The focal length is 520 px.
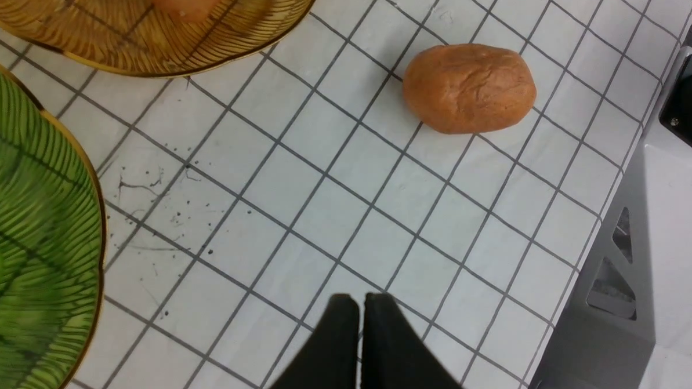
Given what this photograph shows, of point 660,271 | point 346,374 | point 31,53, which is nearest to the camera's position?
point 346,374

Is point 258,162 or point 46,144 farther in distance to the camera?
point 258,162

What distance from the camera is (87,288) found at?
298 mm

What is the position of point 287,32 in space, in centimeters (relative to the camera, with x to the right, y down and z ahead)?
(-3.8, -10.5, 34.0)

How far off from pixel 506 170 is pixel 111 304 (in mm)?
295

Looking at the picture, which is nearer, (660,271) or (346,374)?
(346,374)

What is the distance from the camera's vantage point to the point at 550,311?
396 mm

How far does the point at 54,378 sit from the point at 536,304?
32.0 cm

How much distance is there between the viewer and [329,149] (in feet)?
1.230

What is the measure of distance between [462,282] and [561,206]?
0.107 m

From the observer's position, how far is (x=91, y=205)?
0.305 metres

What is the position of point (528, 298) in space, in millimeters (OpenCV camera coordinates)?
(137, 78, 393)

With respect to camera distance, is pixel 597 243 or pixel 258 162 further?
pixel 597 243

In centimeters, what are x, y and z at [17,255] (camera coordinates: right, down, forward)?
(-19.4, 3.6, 31.3)

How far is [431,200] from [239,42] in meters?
0.176

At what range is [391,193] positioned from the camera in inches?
14.98

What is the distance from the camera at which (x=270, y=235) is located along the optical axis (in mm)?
353

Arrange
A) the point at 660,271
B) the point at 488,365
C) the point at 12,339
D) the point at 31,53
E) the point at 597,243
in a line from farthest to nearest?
the point at 660,271 → the point at 597,243 → the point at 488,365 → the point at 31,53 → the point at 12,339

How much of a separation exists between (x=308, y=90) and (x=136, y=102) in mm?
116

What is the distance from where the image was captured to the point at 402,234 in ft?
1.236

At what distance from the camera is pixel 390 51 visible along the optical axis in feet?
1.316

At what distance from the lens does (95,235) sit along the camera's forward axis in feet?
0.981
